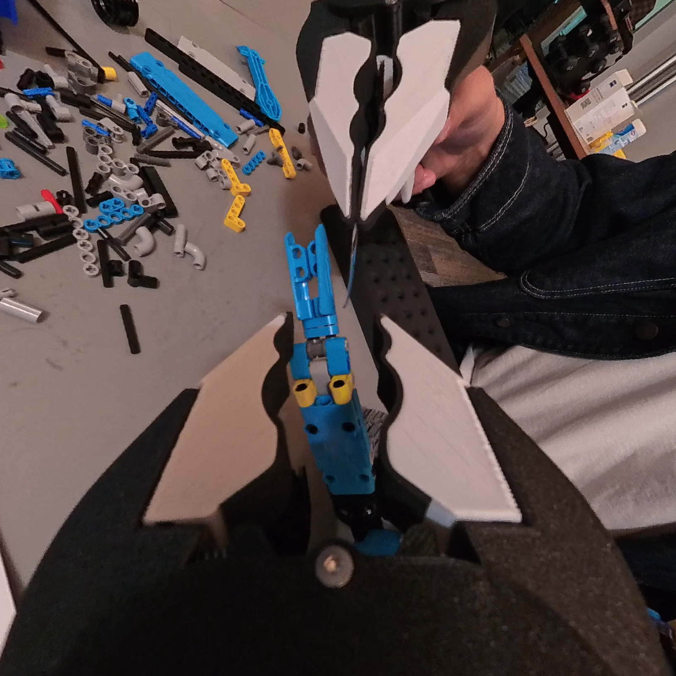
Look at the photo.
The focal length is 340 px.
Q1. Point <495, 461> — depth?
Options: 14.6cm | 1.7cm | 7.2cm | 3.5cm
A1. 7.2cm

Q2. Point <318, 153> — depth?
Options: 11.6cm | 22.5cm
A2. 22.5cm

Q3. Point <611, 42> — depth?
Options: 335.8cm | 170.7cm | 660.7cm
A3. 170.7cm

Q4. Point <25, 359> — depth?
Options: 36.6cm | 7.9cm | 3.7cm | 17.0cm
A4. 17.0cm

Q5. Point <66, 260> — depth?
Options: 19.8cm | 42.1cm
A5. 19.8cm

